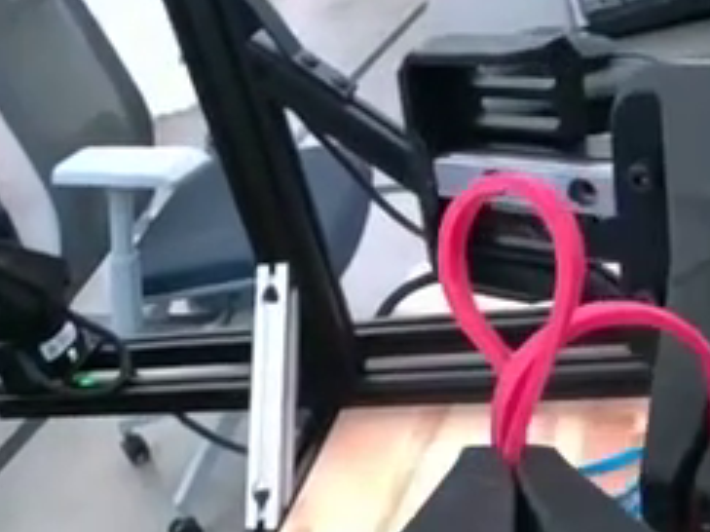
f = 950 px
Input: Give me the depth of pixel (699,317). I need it in mm.
Output: about 125 mm
Input: How far into the scene is pixel (536,48), counting from the camera? I need it in mm.
Output: about 185 mm
Input: Camera-to-pixel (194,311) range? I need it in mm.
Output: about 1715 mm
Input: At what distance from the camera does pixel (433,179) appear? I need it in mm.
Output: about 211 mm
